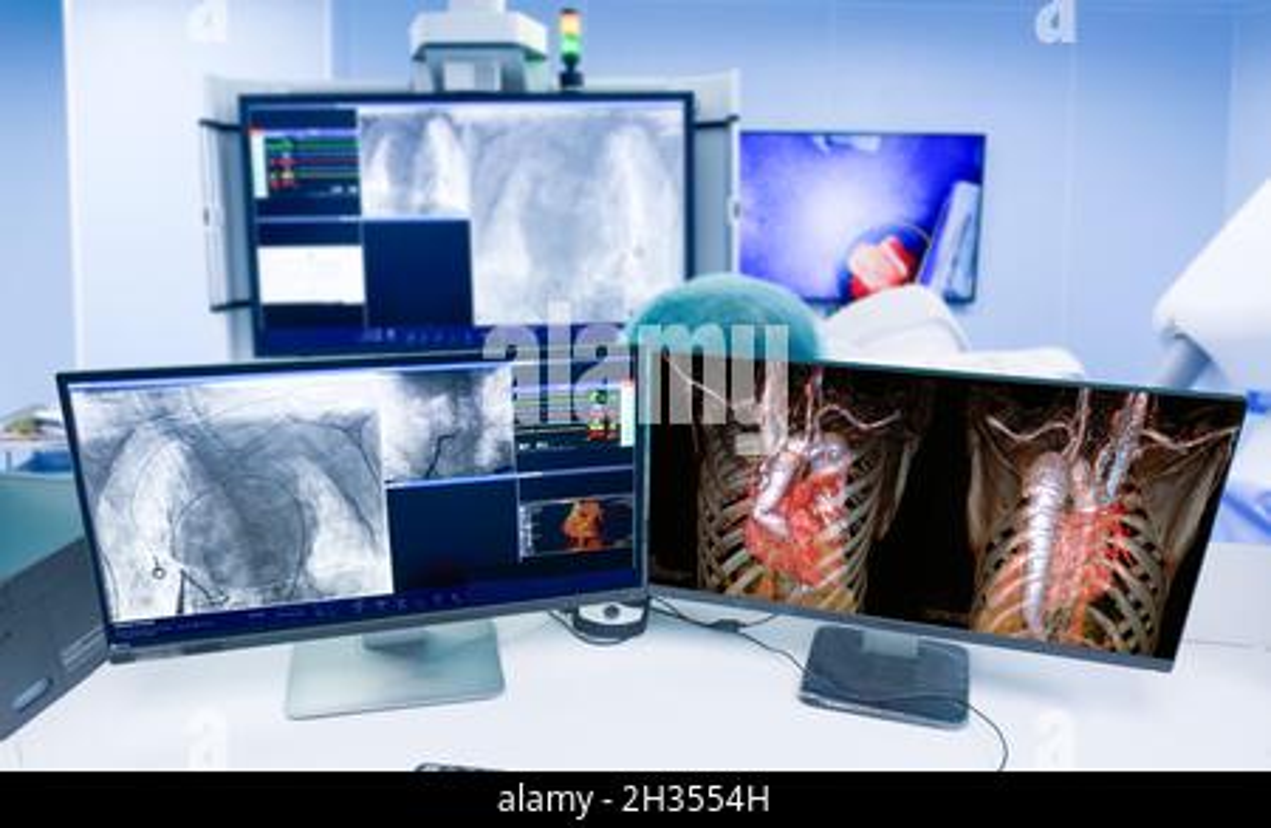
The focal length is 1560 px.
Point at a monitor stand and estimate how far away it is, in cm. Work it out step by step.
Pixel: (394, 671)
Endpoints: (289, 685), (498, 657)
Size in pixels = sqrt((498 - 289)**2 + (685 - 657)**2) = 211 px
Actual size ~ 18.9 cm
Distance = focal length * actual size / size in pixels = 1560 * 18.9 / 211 = 139.7 cm
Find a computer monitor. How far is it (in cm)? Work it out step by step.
Pixel: (933, 512)
Endpoints: (651, 495), (1210, 529)
Size in pixels = sqrt((1210 - 651)**2 + (529 - 495)**2) = 560 px
Actual size ~ 48.0 cm
Distance = focal length * actual size / size in pixels = 1560 * 48.0 / 560 = 133.7 cm
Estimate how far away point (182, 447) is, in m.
1.30
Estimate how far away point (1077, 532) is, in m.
1.30
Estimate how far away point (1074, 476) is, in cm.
129.3
